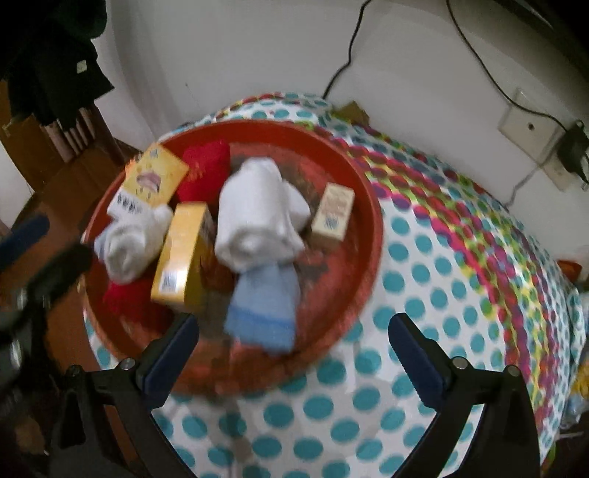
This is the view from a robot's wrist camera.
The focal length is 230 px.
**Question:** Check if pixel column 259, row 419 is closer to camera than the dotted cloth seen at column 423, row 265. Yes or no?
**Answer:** yes

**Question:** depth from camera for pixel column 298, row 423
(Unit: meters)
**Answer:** 0.129 meters

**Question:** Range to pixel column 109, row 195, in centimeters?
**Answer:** 21.9 centimeters

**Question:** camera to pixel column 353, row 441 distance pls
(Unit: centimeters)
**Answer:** 12.0 centimeters

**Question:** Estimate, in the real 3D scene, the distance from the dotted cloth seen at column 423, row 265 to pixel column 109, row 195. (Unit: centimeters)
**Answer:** 38.4 centimeters

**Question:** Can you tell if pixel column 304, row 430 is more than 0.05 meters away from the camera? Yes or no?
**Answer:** yes

